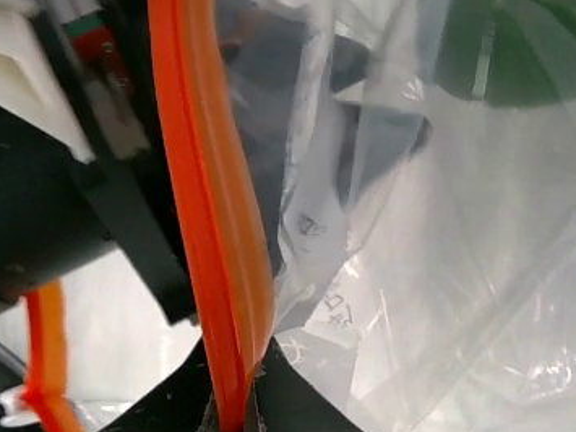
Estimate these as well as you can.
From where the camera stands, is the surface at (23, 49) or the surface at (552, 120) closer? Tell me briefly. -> The surface at (23, 49) is nearer.
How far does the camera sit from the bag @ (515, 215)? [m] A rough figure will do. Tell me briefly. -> 0.23 metres.
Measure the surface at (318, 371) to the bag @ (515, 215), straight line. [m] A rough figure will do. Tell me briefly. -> Roughly 0.11 metres in a straight line.
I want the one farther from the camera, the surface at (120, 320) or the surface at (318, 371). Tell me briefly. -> I'd go with the surface at (120, 320).
